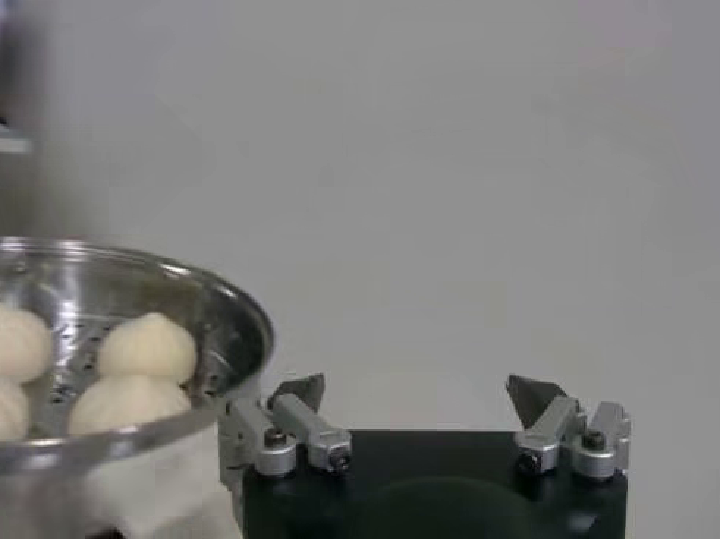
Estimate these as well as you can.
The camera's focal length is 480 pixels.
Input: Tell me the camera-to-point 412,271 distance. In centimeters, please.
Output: Point 412,271 sits about 53.4 centimeters away.
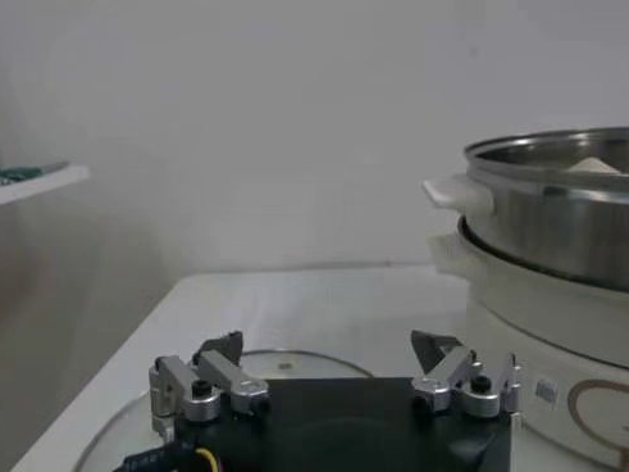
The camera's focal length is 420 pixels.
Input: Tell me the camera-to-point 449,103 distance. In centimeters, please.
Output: Point 449,103 sits about 63.1 centimeters away.
